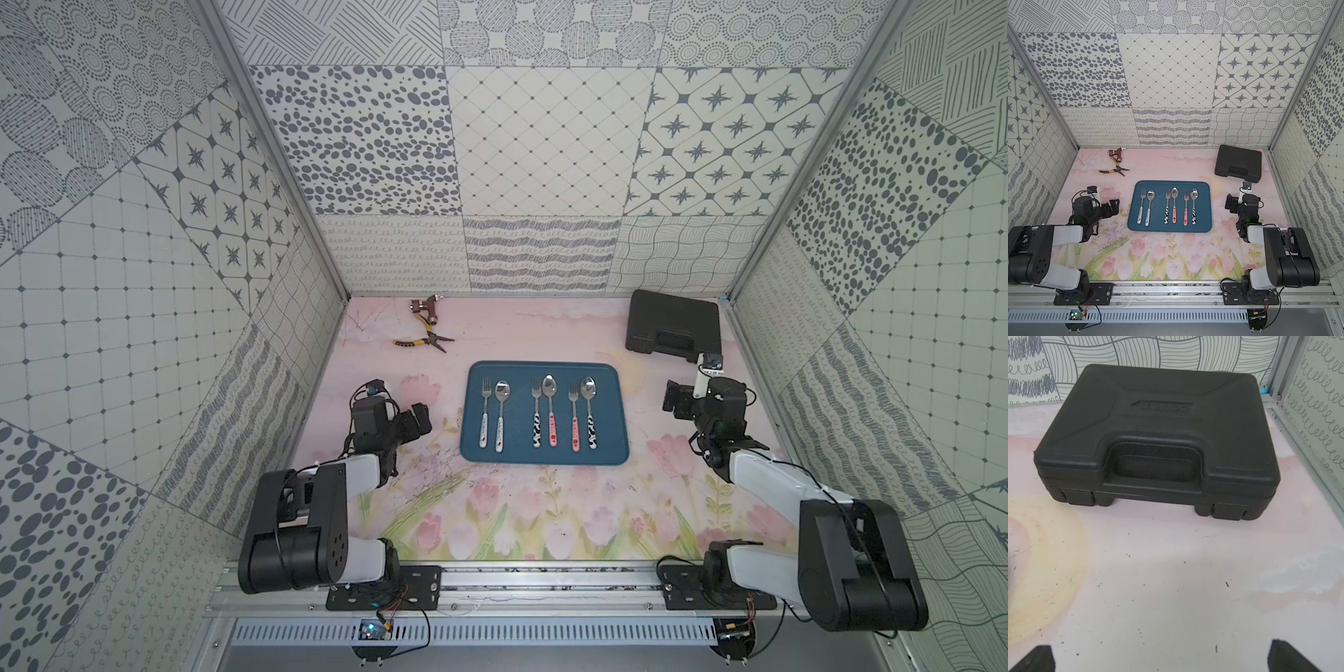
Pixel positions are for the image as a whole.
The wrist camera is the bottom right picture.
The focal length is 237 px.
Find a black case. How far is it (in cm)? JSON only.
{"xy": [1158, 435], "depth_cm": 23.8}
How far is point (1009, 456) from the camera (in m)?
0.318
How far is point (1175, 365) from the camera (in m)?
0.411
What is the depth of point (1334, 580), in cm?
22.5
